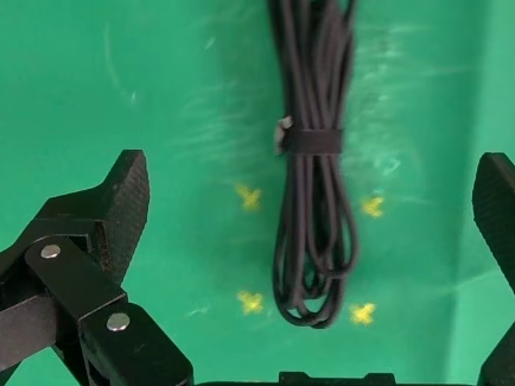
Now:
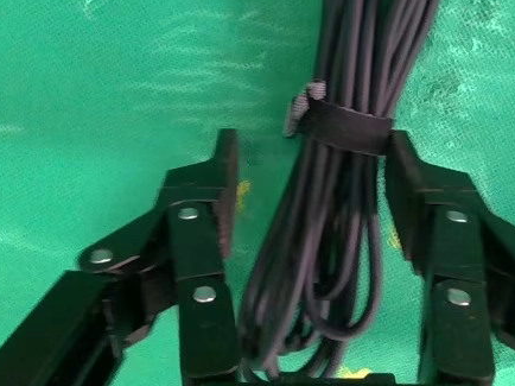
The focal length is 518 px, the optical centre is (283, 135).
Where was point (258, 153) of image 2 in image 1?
[260, 170]
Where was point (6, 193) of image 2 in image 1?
hidden
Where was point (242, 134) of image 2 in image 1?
[247, 159]
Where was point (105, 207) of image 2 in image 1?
[169, 225]
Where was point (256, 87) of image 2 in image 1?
[249, 126]
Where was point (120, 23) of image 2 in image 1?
[155, 105]
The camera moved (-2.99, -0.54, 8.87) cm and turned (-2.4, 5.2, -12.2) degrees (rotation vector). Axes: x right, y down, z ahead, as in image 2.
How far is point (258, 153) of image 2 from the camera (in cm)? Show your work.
In image 1: (260, 170)
Lens distortion: small
With the camera's turn undone = (260, 170) rotated by (2.4, -5.2, 12.2) degrees = (208, 138)
Parallax in x = 208 - 258 = -50 px
Pixels from centre = 208 - 283 = -75 px
Depth = (focal length * move right - pixels from centre * move ahead) / parallax = (518 * (-2.99) - (-75) * 8.87) / (-50) = (-1548.82 - (-665.25)) / (-50) = -883.57 / (-50) = 17.7 cm
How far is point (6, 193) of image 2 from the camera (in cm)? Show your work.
In image 1: hidden, so can't triangulate
Estimated depth ≈ 18.9 cm
